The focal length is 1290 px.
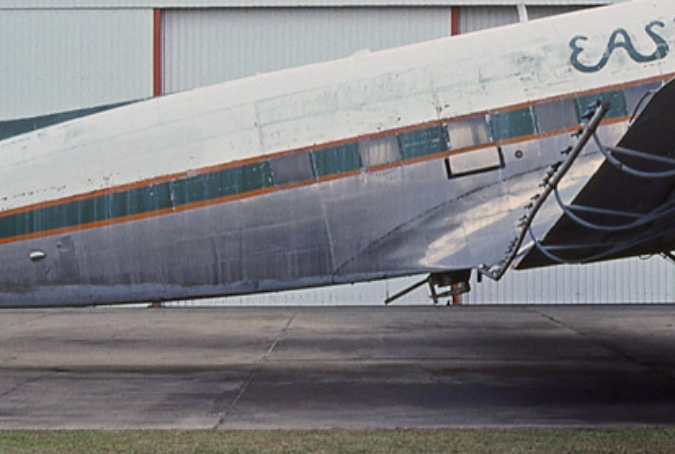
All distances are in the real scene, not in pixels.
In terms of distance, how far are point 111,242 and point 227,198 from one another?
1308 millimetres

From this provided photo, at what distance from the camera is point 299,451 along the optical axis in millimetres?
9392

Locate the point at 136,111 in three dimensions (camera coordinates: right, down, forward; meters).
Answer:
(-2.15, -1.23, 13.91)

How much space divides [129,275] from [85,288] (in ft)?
1.67

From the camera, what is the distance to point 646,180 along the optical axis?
1117 cm

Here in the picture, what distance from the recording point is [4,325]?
74.1 feet

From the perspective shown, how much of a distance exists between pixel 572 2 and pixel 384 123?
16.5 m

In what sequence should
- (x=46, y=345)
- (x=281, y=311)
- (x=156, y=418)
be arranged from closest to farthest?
(x=156, y=418) < (x=46, y=345) < (x=281, y=311)

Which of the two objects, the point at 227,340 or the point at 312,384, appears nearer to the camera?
the point at 312,384

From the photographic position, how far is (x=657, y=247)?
41.9 feet

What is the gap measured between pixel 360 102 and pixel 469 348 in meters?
5.40

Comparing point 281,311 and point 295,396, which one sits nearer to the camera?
point 295,396

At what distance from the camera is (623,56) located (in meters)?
12.9

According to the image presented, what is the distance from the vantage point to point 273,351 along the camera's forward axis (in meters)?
17.4

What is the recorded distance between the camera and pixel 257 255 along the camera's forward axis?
13123 millimetres

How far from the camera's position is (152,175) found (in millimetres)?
13350

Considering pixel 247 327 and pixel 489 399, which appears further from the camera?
pixel 247 327

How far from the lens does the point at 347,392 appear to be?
1290 centimetres

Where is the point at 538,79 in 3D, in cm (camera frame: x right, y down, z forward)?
(203, -149, 1289)

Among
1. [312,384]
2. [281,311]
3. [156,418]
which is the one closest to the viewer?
[156,418]

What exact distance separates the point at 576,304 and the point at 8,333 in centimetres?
1263

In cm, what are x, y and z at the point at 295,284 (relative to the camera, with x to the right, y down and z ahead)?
(-43, 59, 1314)

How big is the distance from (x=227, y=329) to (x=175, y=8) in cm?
992
